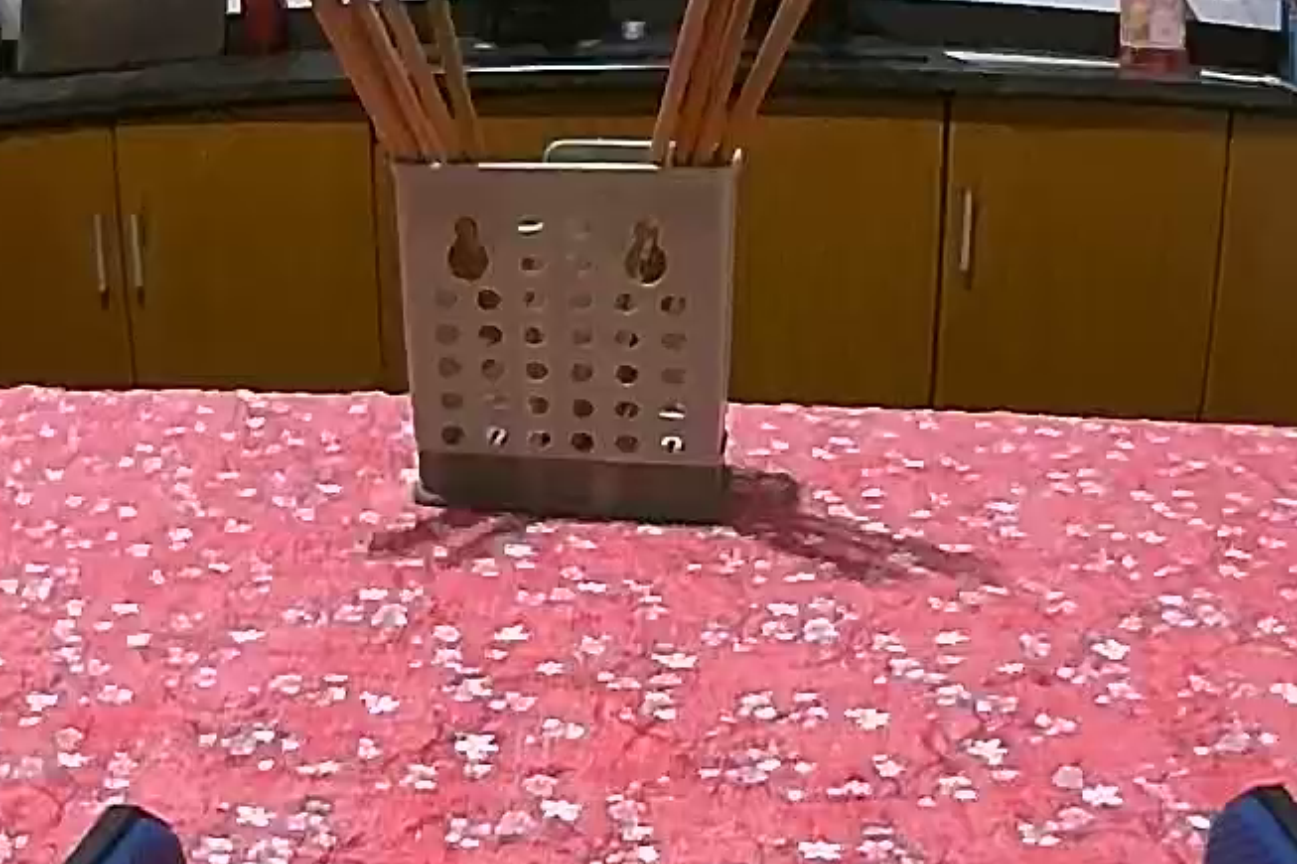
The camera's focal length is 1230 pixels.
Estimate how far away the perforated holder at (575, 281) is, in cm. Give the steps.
Actual size ≈ 12.8 cm
Edges: (406, 324), (729, 333)
Size in the image = √((729 - 406)² + (333 - 324)²) = 323 px
Distance = focal length · actual size / size in the image = 1230 · 12.8 / 323 = 48.7 cm
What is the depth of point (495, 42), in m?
1.76
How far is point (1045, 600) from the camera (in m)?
0.42
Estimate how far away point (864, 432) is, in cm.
59.4
